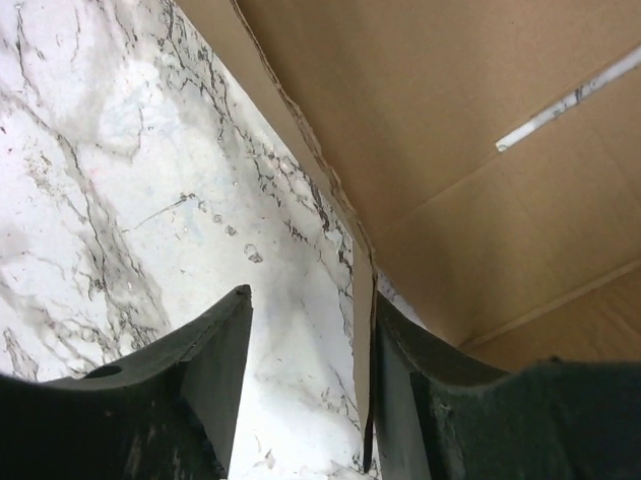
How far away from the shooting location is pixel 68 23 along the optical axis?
0.15 m

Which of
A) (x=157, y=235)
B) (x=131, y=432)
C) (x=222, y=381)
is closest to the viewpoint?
(x=131, y=432)

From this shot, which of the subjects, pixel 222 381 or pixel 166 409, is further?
pixel 222 381

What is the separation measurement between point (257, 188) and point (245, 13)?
6.3 centimetres

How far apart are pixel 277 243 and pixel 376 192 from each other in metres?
0.05

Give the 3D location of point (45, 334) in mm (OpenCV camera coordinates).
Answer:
(-153, 53, 219)

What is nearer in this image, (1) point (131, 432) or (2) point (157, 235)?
(1) point (131, 432)

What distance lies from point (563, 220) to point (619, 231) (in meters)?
0.02

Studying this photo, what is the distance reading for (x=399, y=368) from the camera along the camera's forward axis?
7.8cm

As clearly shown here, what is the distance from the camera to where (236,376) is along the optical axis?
4.72 inches

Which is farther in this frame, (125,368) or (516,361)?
(516,361)

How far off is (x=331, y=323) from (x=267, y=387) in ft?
0.17

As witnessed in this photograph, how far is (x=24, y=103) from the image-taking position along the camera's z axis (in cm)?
17.1

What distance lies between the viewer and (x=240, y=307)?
0.413 ft

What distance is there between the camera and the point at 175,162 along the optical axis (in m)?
0.17

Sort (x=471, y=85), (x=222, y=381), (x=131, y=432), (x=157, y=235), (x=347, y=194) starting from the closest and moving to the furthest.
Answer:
(x=131, y=432) → (x=222, y=381) → (x=471, y=85) → (x=347, y=194) → (x=157, y=235)

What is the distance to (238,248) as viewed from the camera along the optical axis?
0.17m

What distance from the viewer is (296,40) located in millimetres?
138

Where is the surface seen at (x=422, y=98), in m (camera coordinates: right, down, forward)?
(0.035, -0.048, 0.136)

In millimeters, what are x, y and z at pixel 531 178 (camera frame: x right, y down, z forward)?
(74, -22, 138)

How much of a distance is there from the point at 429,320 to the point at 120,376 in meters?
0.12

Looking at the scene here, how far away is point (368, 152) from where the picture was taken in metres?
0.15

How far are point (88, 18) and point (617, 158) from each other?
19.8 centimetres
